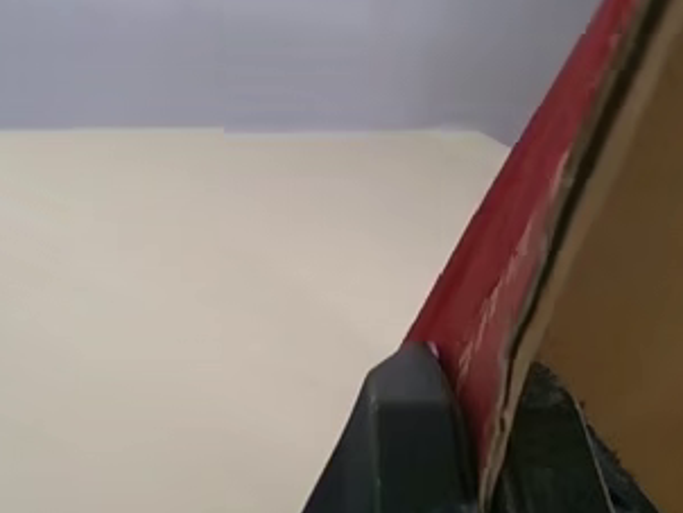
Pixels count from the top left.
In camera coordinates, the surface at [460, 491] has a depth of 6.5 cm.
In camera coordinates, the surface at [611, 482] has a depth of 6.7 cm.
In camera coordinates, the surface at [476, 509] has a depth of 6.4 cm.
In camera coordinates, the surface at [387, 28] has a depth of 85.7 cm.
